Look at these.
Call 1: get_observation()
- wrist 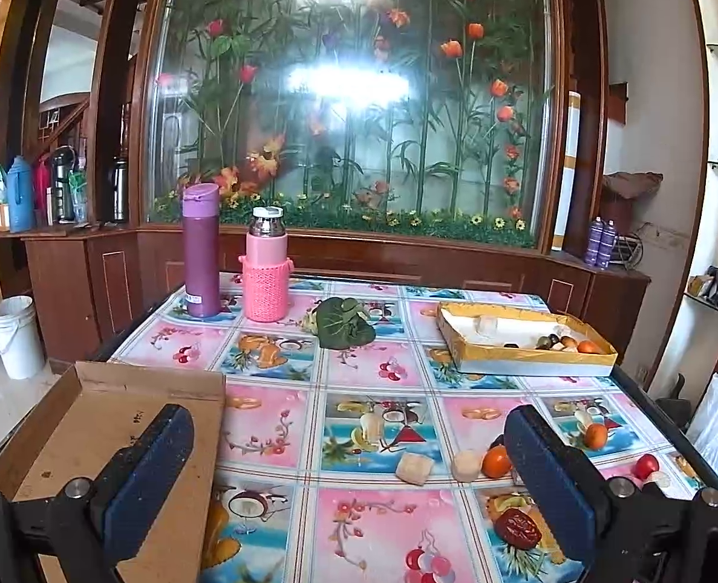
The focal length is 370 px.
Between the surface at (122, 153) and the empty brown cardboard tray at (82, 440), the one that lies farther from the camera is the surface at (122, 153).
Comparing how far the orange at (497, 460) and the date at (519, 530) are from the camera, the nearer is the date.
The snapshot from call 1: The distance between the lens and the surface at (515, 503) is 285mm.
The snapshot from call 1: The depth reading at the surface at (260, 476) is 302mm.
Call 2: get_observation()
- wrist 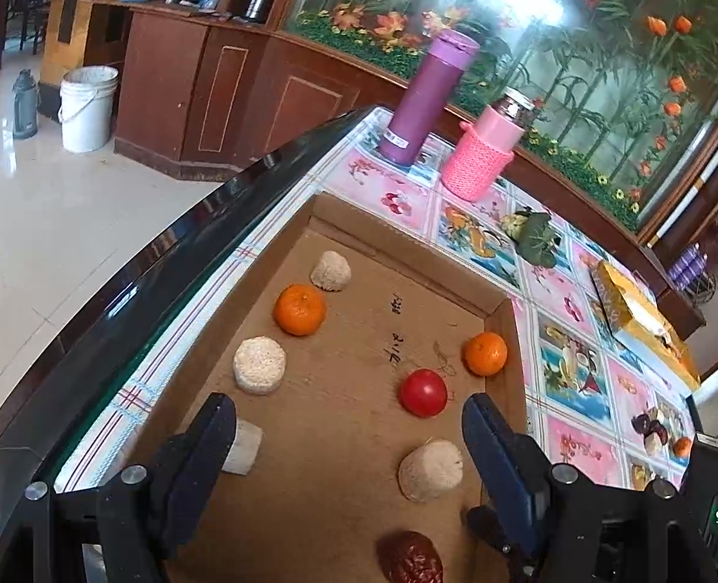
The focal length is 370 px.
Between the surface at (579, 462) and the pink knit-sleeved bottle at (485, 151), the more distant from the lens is the pink knit-sleeved bottle at (485, 151).
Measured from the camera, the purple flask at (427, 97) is 466mm away.
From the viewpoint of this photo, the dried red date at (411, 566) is 144mm away.
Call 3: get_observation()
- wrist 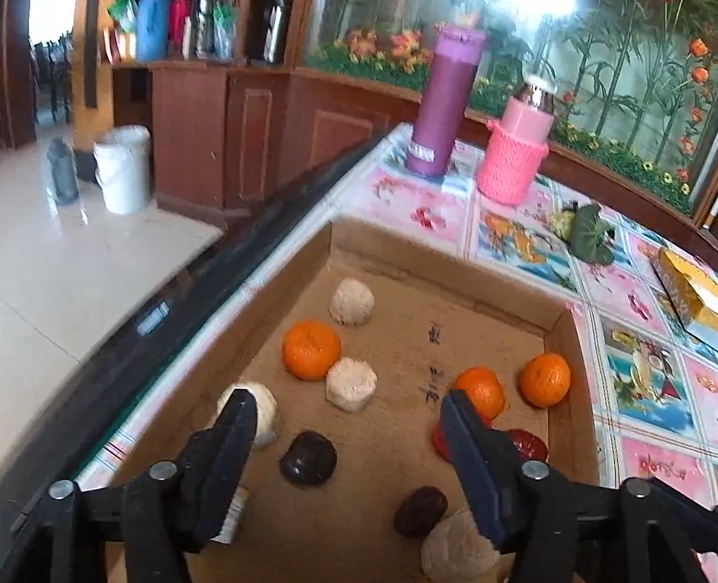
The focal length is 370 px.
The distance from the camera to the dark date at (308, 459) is 149mm.
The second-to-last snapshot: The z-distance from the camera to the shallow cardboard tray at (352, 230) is 326mm.
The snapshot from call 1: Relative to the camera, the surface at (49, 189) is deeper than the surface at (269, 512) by 1024mm.
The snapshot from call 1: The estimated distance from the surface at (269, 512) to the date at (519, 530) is 212mm.
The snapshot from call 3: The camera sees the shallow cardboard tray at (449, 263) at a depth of 278mm.
